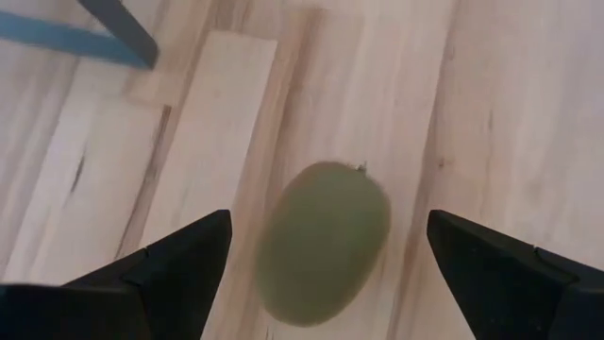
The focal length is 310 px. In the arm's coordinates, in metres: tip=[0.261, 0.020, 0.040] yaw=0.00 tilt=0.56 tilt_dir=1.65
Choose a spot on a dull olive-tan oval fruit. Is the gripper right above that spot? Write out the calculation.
Dull olive-tan oval fruit: at (332, 270)
Going straight down, the gripper lands at: (331, 228)
Error right in the image ≈ 0.001 m
Error up in the image ≈ -0.018 m
Image right, in the arm's axes = (cos(yaw), sin(yaw)) = (cos(0.00), sin(0.00)) = (1.000, 0.000)
Image up, in the arm's axes = (-sin(yaw), cos(yaw)) = (0.000, 1.000)
Move = error right · image right + error up · image up = 0.001 · (1.000, 0.000) + (-0.018) · (0.000, 1.000) = (0.001, -0.018) m
New position = tip + move = (0.261, 0.020) + (0.001, -0.018) = (0.262, 0.002) m
Distance to move = √(0.001² + (-0.018)²) = 0.018 m
Lined up (within 0.02 m)? 0.018 < 0.02, so yes
